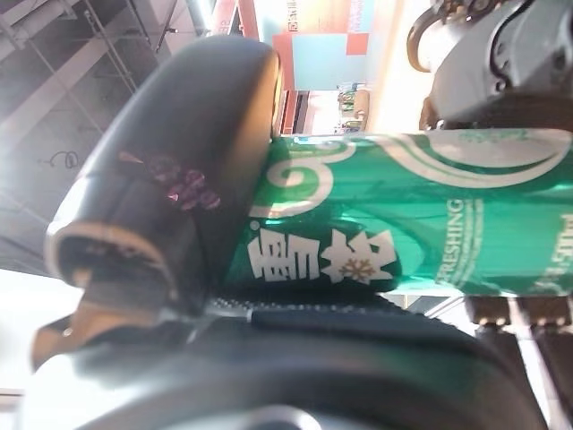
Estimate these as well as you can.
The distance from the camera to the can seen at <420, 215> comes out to 2.9 inches.
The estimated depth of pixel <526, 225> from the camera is 2.9 inches.
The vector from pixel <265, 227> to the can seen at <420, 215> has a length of 1.7 inches.
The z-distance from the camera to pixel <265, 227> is 2.9 inches.
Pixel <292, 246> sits 2.9 inches from the camera.
